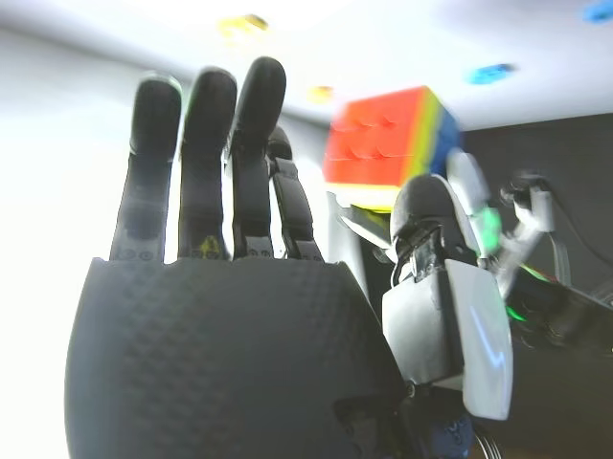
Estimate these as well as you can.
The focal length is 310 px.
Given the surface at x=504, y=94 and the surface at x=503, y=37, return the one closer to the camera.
surface at x=503, y=37
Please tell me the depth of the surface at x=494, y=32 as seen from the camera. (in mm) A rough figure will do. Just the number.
295
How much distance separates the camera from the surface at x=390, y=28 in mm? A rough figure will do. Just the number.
280
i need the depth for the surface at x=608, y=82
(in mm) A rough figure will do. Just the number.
442
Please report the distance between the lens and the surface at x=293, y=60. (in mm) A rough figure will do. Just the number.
336
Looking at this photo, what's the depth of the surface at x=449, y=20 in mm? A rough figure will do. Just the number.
270
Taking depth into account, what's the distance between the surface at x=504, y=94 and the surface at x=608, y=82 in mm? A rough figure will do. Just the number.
153
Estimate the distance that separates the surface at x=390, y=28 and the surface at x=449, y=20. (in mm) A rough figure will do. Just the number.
54
